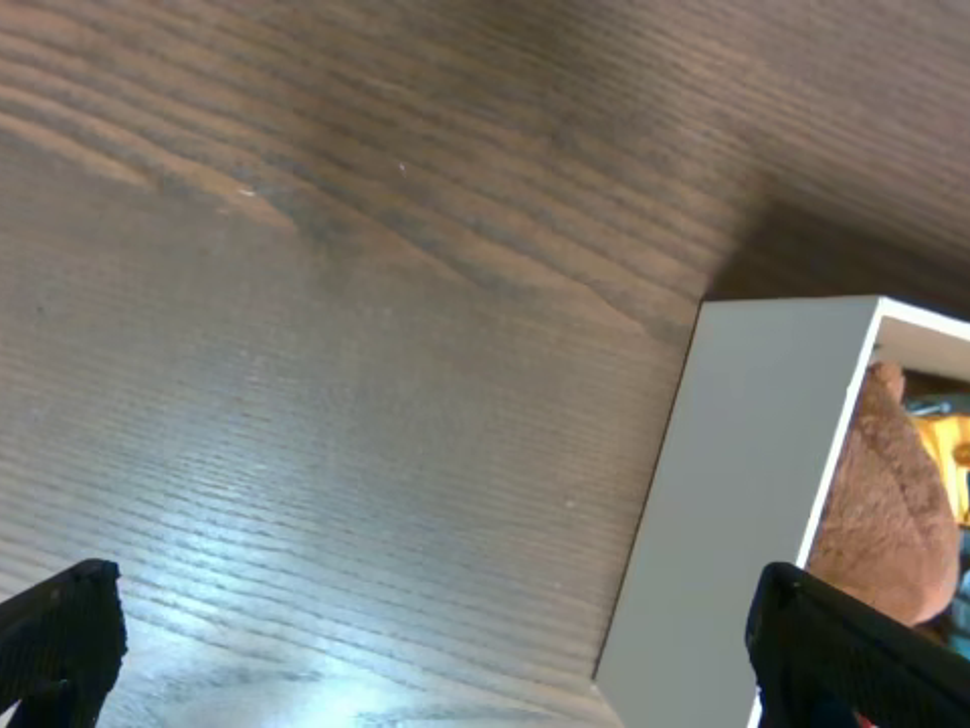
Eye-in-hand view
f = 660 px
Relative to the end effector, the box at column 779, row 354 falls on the right.
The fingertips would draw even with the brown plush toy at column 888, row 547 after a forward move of 10.2 cm.
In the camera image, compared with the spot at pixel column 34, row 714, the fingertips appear higher.
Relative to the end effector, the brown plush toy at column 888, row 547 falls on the right.
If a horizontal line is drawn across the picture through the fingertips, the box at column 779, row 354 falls above it.
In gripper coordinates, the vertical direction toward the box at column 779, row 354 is down.
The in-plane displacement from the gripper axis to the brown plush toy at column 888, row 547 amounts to 15.7 cm to the right and 8.1 cm down.
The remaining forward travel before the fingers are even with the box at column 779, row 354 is 14.7 cm.
